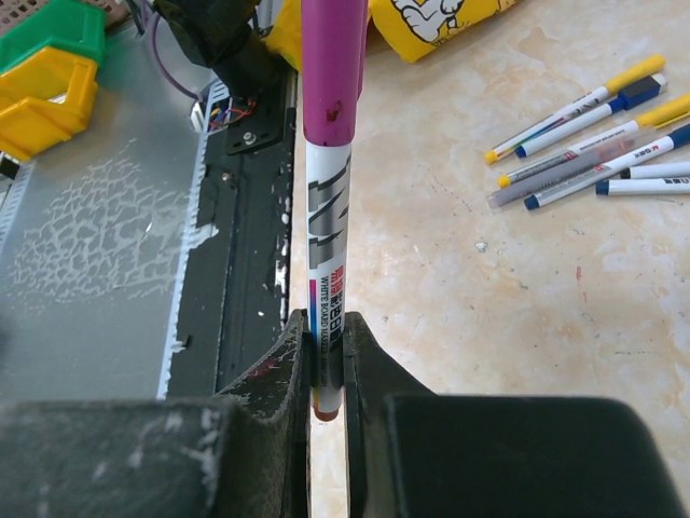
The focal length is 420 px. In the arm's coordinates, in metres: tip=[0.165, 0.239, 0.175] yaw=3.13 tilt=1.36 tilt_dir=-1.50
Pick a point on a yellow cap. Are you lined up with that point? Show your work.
Yellow cap: at (652, 64)
Where the gripper would land if lowered vertically: (428, 395)
Offset right in the picture ≈ 0.190 m
Offset up in the picture ≈ 0.220 m
Picture right, in the arm's axes = (cos(yaw), sin(yaw)) = (cos(3.13), sin(3.13)) = (-1.000, 0.012)
Picture up, in the arm's axes = (-sin(yaw), cos(yaw)) = (-0.012, -1.000)
Move = offset right × picture right + offset up × picture up = 0.190 × (-1.000, 0.012) + 0.220 × (-0.012, -1.000) = (-0.193, -0.218) m
New position = tip + move = (0.165, 0.239) + (-0.193, -0.218) = (-0.028, 0.021) m
Distance to move = √((-0.193)² + (-0.218)²) = 0.291 m
Lined up (within 0.02 m)? 0.291 ≥ 0.02, so no
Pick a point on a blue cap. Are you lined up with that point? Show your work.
Blue cap: at (602, 186)
Where the gripper would land if lowered vertically: (428, 395)
Offset right in the picture ≈ 0.135 m
Offset up in the picture ≈ 0.129 m
Picture right, in the arm's axes = (cos(yaw), sin(yaw)) = (cos(3.13), sin(3.13)) = (-1.000, 0.012)
Picture up, in the arm's axes = (-sin(yaw), cos(yaw)) = (-0.012, -1.000)
Move = offset right × picture right + offset up × picture up = 0.135 × (-1.000, 0.012) + 0.129 × (-0.012, -1.000) = (-0.137, -0.127) m
New position = tip + move = (0.165, 0.239) + (-0.137, -0.127) = (0.028, 0.112) m
Distance to move = √((-0.137)² + (-0.127)²) = 0.187 m
Lined up (within 0.02 m)? 0.187 ≥ 0.02, so no
